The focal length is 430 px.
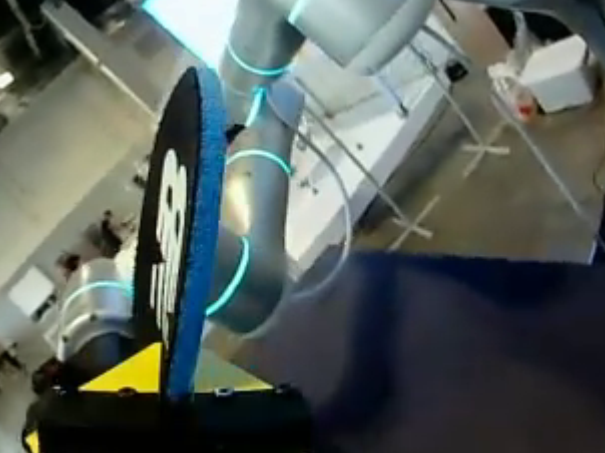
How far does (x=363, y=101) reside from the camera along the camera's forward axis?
3951 mm

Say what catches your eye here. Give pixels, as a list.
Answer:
- insole (183, 195)

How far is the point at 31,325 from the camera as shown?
626.7 centimetres

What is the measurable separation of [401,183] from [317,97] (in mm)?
1842

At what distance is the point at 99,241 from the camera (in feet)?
21.504

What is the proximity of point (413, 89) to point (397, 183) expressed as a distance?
0.954m

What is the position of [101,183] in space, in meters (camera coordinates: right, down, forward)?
(-3.348, -0.699, 6.498)

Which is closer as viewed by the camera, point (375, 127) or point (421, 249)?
point (421, 249)

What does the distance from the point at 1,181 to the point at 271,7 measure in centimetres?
780.0

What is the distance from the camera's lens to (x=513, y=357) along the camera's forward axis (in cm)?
47.5

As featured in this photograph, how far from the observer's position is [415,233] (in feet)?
7.593

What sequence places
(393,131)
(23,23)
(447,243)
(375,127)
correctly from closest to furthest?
(447,243) → (393,131) → (375,127) → (23,23)

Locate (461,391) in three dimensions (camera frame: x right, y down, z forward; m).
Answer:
(0.218, 0.212, 0.498)

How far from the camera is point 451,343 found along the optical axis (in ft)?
1.887

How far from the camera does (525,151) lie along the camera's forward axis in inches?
78.28

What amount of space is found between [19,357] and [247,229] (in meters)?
7.823

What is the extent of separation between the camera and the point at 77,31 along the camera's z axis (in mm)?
5767

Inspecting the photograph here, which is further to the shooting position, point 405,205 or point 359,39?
point 405,205
